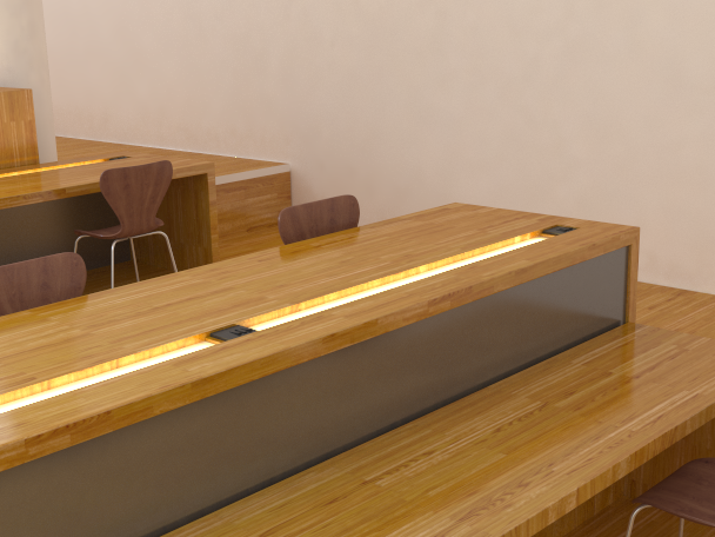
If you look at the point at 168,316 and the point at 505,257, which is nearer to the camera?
the point at 168,316

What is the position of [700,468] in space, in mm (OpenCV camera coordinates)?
(950, 554, 2949)

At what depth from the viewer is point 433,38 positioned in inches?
223

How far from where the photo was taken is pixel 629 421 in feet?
8.89

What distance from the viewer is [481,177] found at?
5635 millimetres

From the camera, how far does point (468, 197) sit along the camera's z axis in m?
5.72

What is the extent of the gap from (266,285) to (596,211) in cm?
275

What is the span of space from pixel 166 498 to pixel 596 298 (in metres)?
1.72

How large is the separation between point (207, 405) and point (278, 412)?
22cm

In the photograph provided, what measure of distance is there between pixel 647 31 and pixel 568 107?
538 millimetres

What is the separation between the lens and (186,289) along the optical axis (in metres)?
2.86

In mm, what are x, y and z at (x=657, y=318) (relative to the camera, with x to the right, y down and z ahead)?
(1280, 214, 4529)

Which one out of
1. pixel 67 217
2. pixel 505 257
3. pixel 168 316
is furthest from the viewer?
pixel 67 217

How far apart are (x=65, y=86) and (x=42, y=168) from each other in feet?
10.9

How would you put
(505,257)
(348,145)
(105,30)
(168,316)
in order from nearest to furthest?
(168,316) < (505,257) < (348,145) < (105,30)

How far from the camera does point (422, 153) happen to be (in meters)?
5.88

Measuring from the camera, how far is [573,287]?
325 cm

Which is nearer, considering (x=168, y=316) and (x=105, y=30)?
(x=168, y=316)

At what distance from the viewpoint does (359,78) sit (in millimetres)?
6089

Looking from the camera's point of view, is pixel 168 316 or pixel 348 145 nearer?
pixel 168 316

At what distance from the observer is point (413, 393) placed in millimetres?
2743

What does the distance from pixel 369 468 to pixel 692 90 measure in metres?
3.00

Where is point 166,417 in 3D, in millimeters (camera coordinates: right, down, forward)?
(-395, 308, 2135)
